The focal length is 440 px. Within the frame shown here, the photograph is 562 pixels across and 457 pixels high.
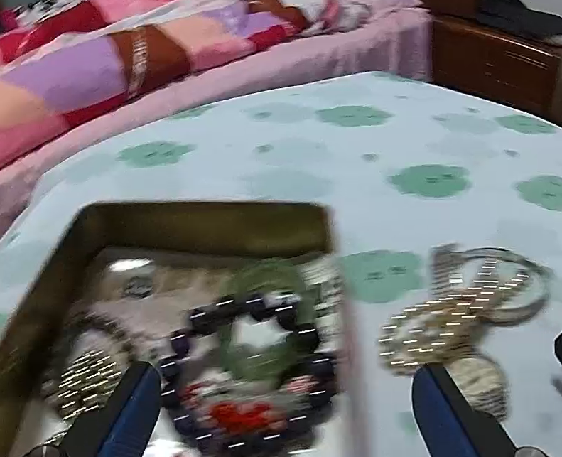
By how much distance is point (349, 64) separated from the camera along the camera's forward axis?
4.062 ft

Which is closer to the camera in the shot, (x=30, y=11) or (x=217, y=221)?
(x=217, y=221)

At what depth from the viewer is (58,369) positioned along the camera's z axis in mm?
190

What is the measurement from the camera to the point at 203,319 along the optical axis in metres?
0.197

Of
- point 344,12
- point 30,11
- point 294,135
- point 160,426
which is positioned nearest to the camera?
point 160,426

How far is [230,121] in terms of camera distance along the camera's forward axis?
0.411 meters

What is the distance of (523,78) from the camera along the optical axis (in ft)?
4.335

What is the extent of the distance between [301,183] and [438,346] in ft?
0.559

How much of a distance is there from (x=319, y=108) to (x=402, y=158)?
4.50 inches

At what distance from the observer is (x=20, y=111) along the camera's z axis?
2.348ft

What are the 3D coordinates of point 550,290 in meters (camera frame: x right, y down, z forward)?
(0.167, 0.036, 0.233)

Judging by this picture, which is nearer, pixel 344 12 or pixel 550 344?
pixel 550 344

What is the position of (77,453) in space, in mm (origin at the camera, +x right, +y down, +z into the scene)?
(-41, 44, 72)

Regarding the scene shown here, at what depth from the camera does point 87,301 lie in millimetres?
236

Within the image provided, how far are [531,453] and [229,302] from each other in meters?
0.152

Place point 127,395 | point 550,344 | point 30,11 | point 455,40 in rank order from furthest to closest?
1. point 30,11
2. point 455,40
3. point 550,344
4. point 127,395

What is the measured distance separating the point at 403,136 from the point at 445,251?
5.89 inches

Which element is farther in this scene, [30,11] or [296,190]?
[30,11]

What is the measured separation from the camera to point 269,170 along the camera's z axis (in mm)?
344

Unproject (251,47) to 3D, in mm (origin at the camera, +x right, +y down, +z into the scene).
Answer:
(-77, -480, 1087)

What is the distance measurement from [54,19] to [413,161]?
1103 millimetres

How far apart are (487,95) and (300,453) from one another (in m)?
1.621

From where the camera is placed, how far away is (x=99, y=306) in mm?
234
